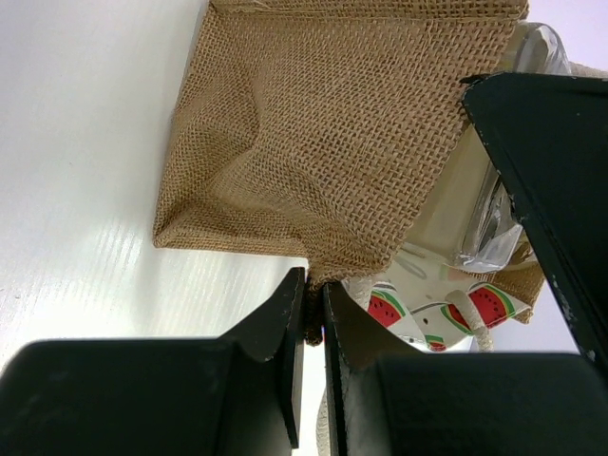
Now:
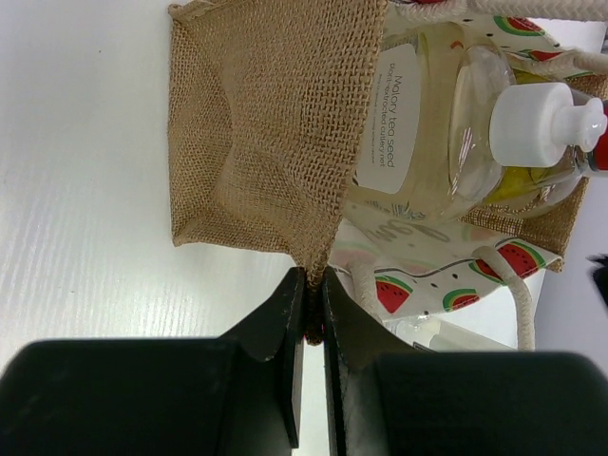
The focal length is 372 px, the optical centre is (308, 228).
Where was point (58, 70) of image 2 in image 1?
[57, 29]
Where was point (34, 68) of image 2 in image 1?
[28, 19]
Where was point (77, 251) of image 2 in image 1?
[34, 245]
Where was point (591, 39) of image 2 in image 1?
hidden
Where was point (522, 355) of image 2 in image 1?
on the gripper
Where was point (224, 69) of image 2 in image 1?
[258, 68]
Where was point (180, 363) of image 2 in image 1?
on the gripper
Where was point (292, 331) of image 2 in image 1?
on the gripper
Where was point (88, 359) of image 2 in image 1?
on the gripper
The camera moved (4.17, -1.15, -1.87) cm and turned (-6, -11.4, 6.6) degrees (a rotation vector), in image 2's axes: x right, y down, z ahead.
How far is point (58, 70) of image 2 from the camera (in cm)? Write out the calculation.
Match in image 1: (57, 29)
Lens distortion: small
Without the rotation = (57, 29) rotated by (6, 11.4, -6.6) degrees = (121, 27)
Parallax in x = 121 − 58 = 63 px
Pixels from centre = 121 − 308 = -187 px
Depth = (focal length × move right − pixels from centre × move ahead) ÷ parallax = (372 × 4.17 − (-187) × (-1.87)) ÷ 63 = (1551.24 − 349.69) ÷ 63 = 1201.55 ÷ 63 = 19.1 cm
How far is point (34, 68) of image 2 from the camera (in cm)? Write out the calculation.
Match in image 1: (28, 19)
Lens distortion: small
Without the rotation = (28, 19) rotated by (6, 11.4, -6.6) degrees = (96, 23)
Parallax in x = 96 − 34 = 62 px
Pixels from centre = 96 − 308 = -212 px
Depth = (focal length × move right − pixels from centre × move ahead) ÷ parallax = (372 × 4.17 − (-212) × (-1.87)) ÷ 62 = (1551.24 − 396.44) ÷ 62 = 1154.8 ÷ 62 = 18.6 cm
